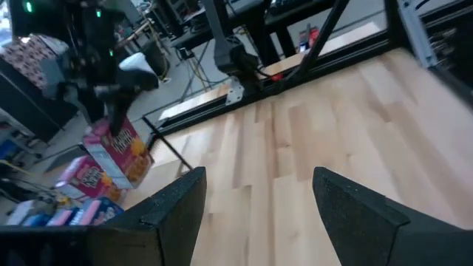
1. i need the depth for the pink raisin bran box seen at (119, 151)
Answer in a sentence.
The range from the camera to the pink raisin bran box seen at (119, 151) is 0.403 m.
2. How much is the width of the pink raisin bran box seen at (119, 151)? Answer in a sentence.
The physical width of the pink raisin bran box seen at (119, 151) comes out to 0.079 m.
3. How far is the pink raisin bran box seen at (119, 151) located from the pink cereal box seen at (83, 184)? Answer in a sentence.
The estimated distance from the pink cereal box seen at (83, 184) to the pink raisin bran box seen at (119, 151) is 0.149 m.
4. how long is the thing, the pink raisin bran box seen at (119, 151)
Answer in a sentence.
The physical length of the pink raisin bran box seen at (119, 151) comes to roughly 0.126 m.
5. Give the depth of the pink cereal box seen at (83, 184) relative to the camera. Answer in a sentence.
Seen from the camera, the pink cereal box seen at (83, 184) lies at a depth of 0.476 m.
